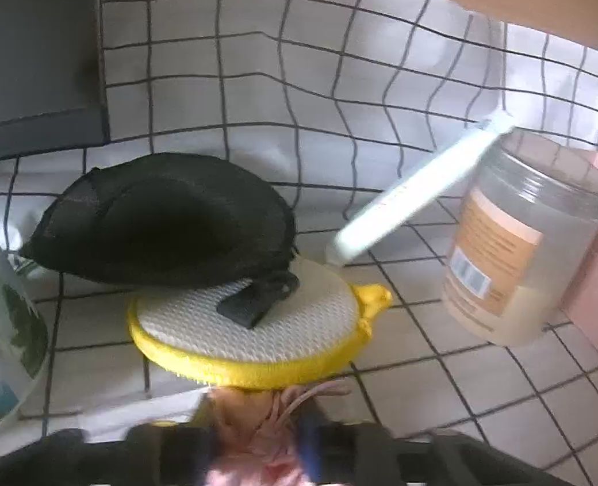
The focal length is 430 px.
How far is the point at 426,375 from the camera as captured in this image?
0.194 m

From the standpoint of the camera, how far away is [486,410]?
178mm

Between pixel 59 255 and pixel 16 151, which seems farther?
pixel 59 255

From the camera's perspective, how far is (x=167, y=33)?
0.261 metres

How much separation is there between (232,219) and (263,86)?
11.3 cm

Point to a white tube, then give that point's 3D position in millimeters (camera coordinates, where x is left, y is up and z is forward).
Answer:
(414, 191), at (-57, 26, 203)

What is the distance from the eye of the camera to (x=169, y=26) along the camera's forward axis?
257 mm

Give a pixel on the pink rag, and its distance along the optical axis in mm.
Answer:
(253, 462), 115 mm

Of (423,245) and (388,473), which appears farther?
(423,245)

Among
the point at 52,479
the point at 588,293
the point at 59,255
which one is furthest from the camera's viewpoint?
the point at 588,293

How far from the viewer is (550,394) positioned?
19.0cm

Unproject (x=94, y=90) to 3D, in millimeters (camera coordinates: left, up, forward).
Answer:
(83, 66, 157)

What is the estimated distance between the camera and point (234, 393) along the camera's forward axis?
13.5 cm

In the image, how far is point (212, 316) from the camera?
0.563ft

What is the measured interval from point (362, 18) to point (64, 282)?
10.46 inches

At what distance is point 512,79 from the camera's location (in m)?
0.365

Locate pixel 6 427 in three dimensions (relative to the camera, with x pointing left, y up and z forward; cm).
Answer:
(12.5, -7.6, 13.9)

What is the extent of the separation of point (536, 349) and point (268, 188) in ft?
0.583

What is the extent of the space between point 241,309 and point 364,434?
0.308ft
